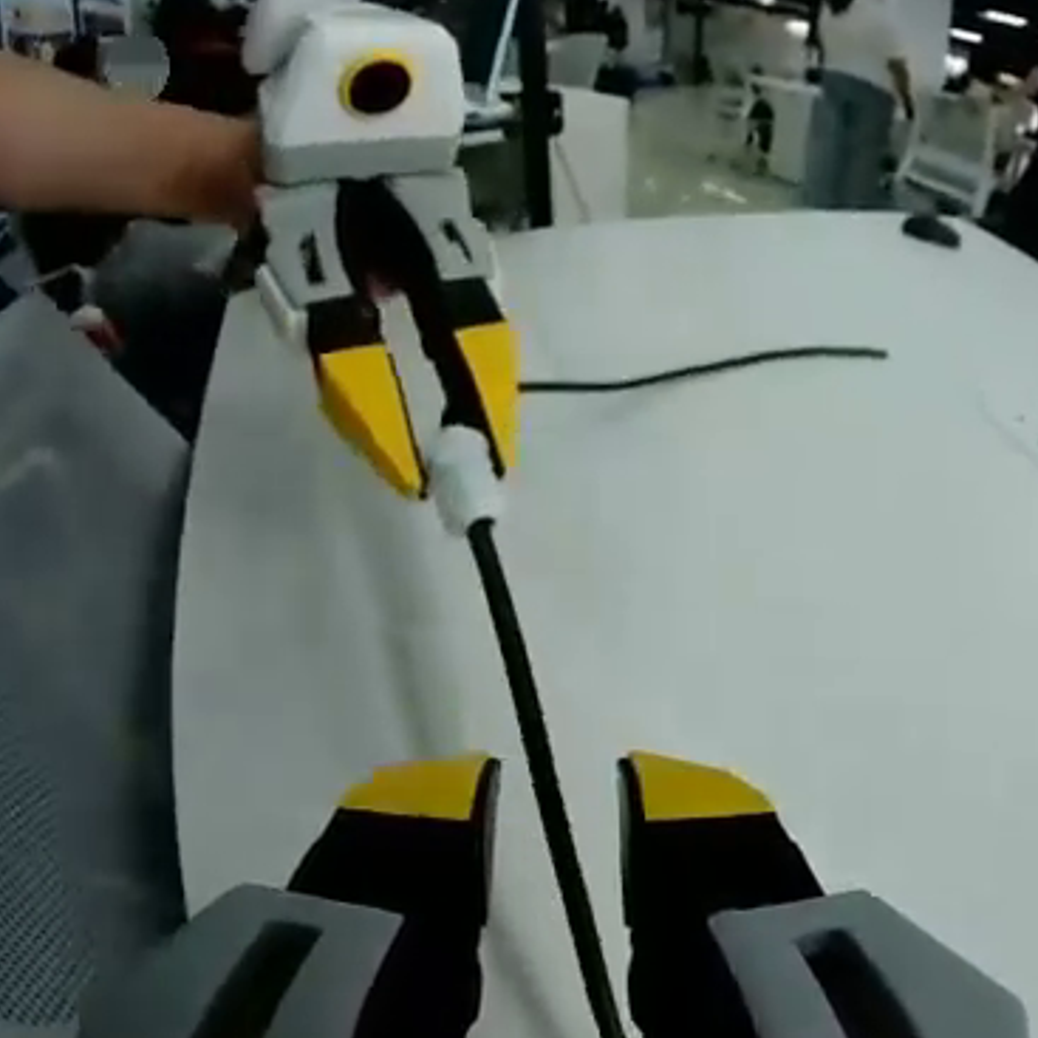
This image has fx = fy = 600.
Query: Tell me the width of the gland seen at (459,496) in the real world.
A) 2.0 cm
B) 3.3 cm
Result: A
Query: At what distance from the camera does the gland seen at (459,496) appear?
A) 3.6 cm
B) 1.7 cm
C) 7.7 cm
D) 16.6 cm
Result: D
